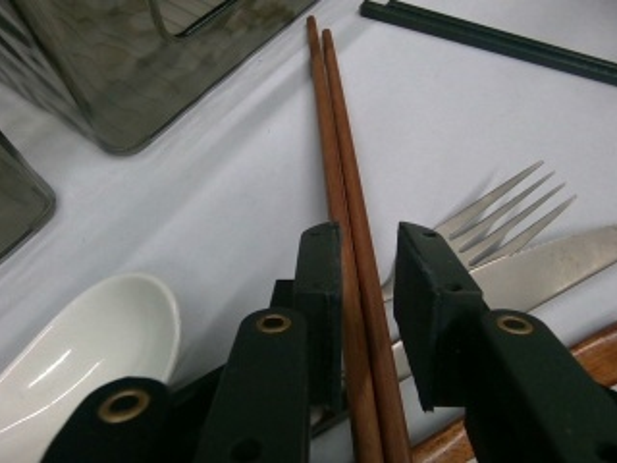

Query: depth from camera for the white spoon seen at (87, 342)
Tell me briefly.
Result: 4.8 inches, roughly.
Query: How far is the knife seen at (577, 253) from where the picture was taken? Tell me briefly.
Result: Roughly 5.5 inches from the viewpoint.
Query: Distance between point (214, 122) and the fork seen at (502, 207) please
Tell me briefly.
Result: They're about 4.7 inches apart.
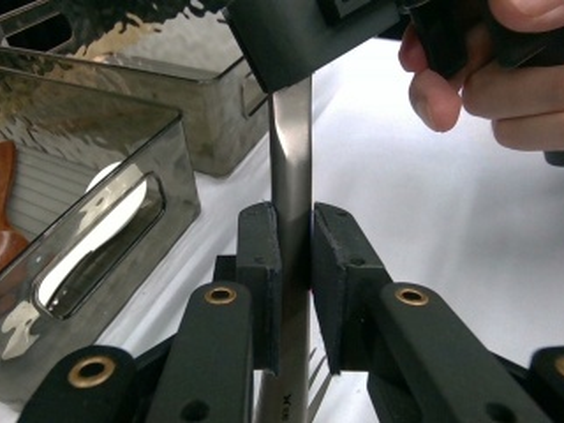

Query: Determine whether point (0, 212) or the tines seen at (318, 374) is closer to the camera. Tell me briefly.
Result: The tines seen at (318, 374) is nearer.
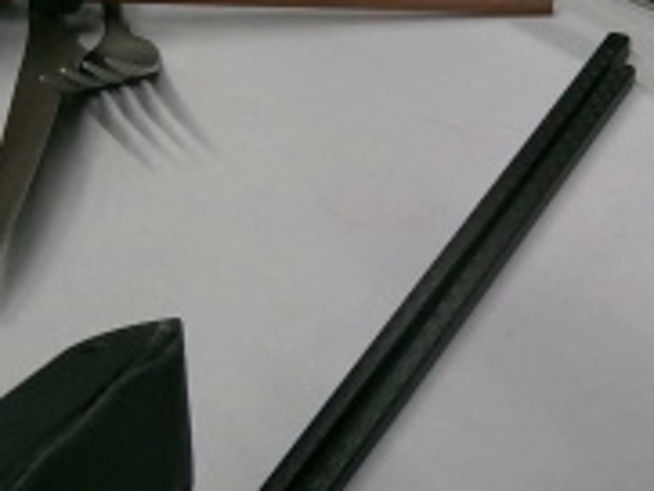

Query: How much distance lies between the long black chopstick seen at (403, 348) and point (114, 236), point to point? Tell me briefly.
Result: About 3.1 inches, straight-line.
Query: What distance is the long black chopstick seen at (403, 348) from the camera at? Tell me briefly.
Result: The long black chopstick seen at (403, 348) sits about 6.0 inches away.
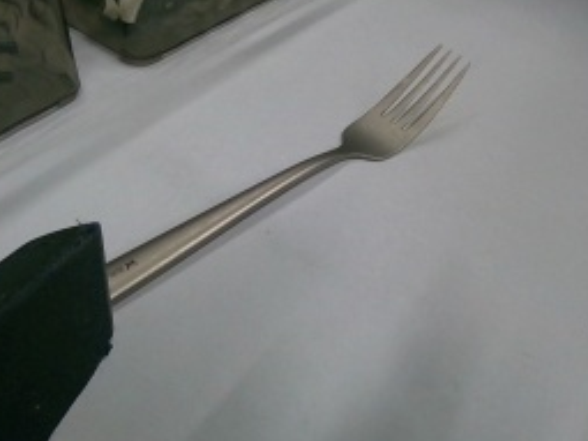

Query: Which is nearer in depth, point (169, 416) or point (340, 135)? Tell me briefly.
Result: Point (169, 416), it seems.
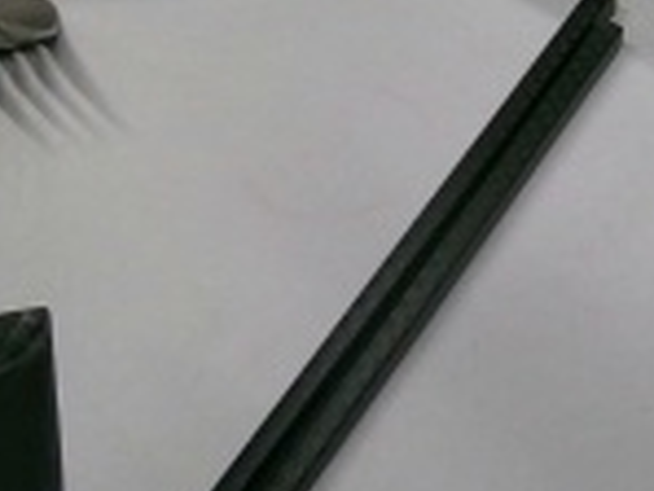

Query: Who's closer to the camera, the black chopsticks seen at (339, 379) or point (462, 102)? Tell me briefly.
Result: The black chopsticks seen at (339, 379), it seems.
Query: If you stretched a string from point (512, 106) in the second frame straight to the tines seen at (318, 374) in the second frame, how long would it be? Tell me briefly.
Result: Somewhere around 5.7 inches.
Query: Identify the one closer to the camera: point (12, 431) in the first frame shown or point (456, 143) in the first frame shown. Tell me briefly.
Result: Point (12, 431) in the first frame shown, I think.
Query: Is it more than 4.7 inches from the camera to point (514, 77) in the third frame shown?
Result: yes
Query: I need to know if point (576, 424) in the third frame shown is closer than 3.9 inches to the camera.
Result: no
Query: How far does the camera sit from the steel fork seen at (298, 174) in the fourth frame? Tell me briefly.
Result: 7.4 inches, roughly.
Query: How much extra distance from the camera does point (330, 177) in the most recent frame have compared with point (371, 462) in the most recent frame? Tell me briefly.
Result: Approximately 1.7 inches.
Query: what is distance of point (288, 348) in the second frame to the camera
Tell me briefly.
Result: The camera is 3.6 inches from point (288, 348) in the second frame.
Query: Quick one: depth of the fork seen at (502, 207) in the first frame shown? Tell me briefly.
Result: 6.2 inches or so.
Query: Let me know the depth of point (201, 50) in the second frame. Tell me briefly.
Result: 15.3 inches.
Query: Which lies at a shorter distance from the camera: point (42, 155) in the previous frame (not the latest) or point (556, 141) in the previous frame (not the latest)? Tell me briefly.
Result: Point (42, 155) in the previous frame (not the latest), by the look of it.
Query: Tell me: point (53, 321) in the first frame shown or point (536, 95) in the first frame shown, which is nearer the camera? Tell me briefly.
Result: That would be point (53, 321) in the first frame shown.
